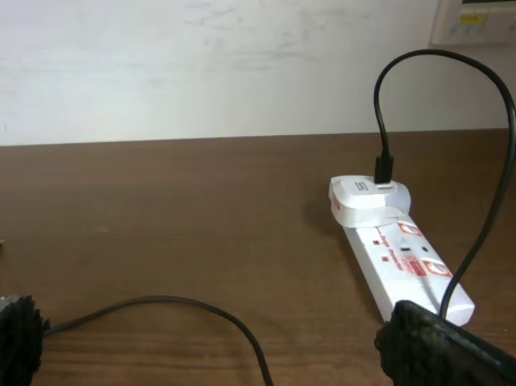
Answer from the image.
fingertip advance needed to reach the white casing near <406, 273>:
17.4cm
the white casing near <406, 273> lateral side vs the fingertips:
right
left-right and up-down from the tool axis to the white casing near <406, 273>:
15.7cm to the right; 12.4cm down
